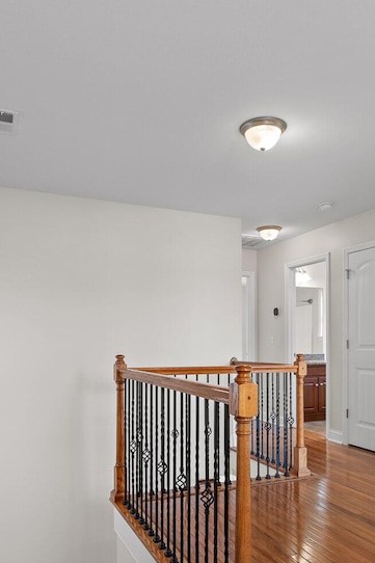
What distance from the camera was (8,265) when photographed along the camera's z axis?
419 cm

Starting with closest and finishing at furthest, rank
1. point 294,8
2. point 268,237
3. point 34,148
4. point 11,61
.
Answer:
point 294,8 → point 11,61 → point 34,148 → point 268,237

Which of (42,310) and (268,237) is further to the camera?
(268,237)

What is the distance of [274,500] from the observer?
334 centimetres

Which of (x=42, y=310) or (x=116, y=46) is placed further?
(x=42, y=310)

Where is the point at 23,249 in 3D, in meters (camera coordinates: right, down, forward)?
(-1.38, -0.25, 4.27)

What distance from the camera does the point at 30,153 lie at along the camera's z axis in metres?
3.57

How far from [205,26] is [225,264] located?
3.07 m

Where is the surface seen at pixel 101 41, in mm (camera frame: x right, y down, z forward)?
(-376, -1042, 2328)

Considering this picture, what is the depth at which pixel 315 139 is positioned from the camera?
132 inches

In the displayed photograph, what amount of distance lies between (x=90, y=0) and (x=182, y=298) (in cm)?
309

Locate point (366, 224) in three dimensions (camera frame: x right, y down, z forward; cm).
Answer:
(181, -55, 508)

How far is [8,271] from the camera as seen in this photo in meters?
4.18

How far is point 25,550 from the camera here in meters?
3.87

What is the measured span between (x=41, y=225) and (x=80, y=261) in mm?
438

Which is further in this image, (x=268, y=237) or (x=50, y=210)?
(x=268, y=237)

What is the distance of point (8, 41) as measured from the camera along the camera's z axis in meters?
2.33

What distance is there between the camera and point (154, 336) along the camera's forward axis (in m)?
4.70

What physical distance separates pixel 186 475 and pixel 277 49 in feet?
6.66

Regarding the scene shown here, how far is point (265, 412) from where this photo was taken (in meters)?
4.09

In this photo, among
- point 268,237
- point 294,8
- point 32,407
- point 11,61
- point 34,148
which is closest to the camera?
point 294,8

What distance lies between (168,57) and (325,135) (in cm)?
130

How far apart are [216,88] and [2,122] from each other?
4.29 ft
